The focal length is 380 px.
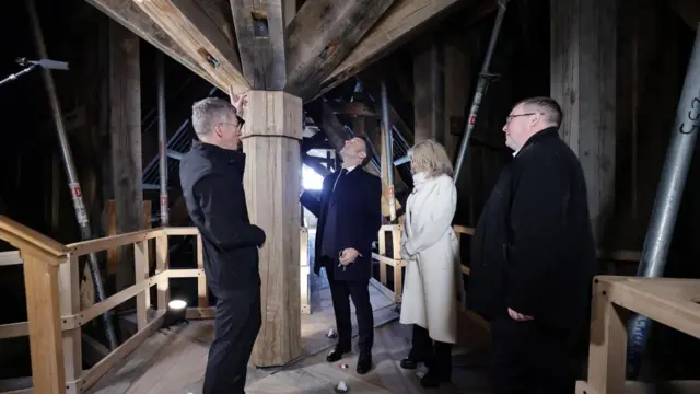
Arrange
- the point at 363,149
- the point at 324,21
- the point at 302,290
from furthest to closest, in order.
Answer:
the point at 302,290
the point at 363,149
the point at 324,21

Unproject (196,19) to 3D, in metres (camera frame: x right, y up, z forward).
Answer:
(-0.72, 0.84, 1.81)

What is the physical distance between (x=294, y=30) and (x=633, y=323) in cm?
220

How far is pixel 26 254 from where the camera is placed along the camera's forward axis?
4.48ft

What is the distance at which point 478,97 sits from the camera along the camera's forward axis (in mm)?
3477

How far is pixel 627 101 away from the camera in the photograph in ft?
8.31

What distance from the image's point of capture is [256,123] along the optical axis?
2328 millimetres

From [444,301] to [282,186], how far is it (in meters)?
1.18

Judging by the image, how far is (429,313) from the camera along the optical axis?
85.2 inches

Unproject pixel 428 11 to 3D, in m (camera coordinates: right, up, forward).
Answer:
(0.43, 1.01, 2.09)

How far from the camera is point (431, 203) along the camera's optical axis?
2.15m

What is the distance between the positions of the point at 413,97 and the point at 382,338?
2634 mm

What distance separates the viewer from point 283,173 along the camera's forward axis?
240 cm

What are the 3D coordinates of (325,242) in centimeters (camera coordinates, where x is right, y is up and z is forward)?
(-16, -30, 253)

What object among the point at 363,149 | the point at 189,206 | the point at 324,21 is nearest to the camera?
the point at 189,206

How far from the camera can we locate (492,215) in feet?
5.16

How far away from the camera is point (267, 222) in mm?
2379

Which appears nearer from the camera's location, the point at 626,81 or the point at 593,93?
the point at 593,93

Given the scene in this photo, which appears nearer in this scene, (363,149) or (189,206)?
(189,206)

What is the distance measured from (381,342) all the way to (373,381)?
0.65 m

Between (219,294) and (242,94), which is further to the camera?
(242,94)

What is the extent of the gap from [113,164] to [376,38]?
2.85m

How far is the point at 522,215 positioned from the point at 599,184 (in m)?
1.10
